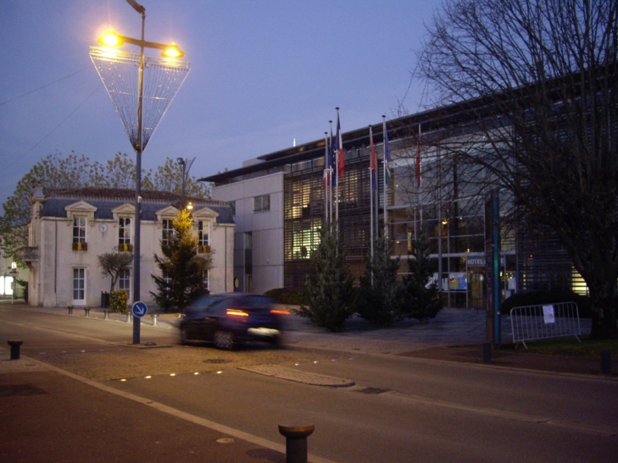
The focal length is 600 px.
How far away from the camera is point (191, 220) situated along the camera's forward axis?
121 ft

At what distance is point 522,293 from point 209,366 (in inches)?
809

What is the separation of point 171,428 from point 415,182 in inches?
1030

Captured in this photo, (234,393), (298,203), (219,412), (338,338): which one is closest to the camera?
(219,412)

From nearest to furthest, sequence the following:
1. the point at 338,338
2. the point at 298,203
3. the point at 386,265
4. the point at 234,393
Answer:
1. the point at 234,393
2. the point at 338,338
3. the point at 386,265
4. the point at 298,203

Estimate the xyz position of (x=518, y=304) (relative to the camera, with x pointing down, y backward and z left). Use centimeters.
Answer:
(353, -2898, -1013)

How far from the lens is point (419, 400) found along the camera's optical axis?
32.6 feet

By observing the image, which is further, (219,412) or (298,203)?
(298,203)

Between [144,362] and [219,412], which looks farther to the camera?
[144,362]

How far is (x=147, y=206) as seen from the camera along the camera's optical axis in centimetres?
4868

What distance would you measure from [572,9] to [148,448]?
15.0m

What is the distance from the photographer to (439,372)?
13424 mm

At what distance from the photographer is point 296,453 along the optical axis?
16.4 feet

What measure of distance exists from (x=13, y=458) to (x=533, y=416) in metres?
6.85

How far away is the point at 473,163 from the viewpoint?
17206 mm

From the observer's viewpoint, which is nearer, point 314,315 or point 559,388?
point 559,388

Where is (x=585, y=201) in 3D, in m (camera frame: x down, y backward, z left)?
(-0.78, -15.36, -7.09)

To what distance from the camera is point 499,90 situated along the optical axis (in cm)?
1750

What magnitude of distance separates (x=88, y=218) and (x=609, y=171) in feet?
125

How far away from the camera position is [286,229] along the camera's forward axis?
47.4 meters

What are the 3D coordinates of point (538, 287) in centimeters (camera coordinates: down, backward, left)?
(290, -3102, -1190)

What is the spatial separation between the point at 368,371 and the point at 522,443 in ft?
20.9

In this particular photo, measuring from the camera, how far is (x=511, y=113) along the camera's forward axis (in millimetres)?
18614
